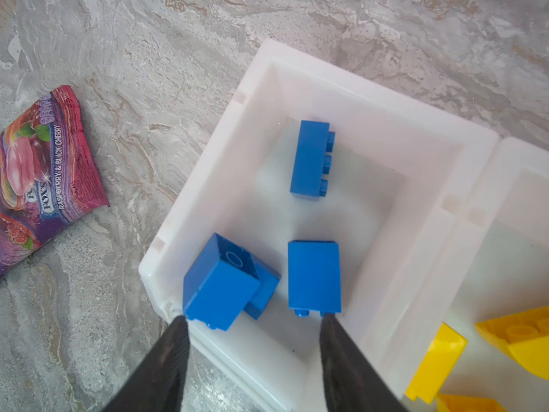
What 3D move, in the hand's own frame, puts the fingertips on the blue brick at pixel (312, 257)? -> right by 3.9 cm, down by 2.4 cm and forward by 6.5 cm
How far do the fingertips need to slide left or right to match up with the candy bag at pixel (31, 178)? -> left by 19.8 cm
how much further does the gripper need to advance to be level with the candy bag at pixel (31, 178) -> 14.4 cm
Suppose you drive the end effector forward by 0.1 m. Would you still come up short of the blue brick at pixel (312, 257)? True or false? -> false
